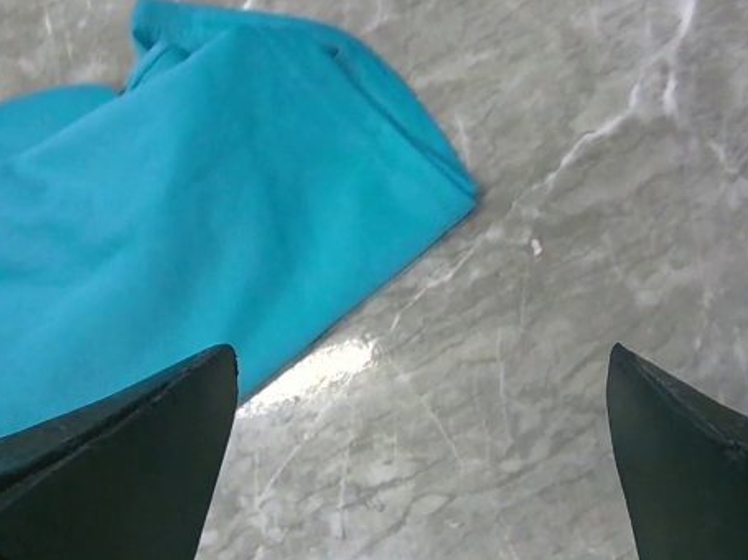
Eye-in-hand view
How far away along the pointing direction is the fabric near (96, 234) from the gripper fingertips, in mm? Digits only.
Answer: 112
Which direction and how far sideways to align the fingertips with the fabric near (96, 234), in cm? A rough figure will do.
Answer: left 14
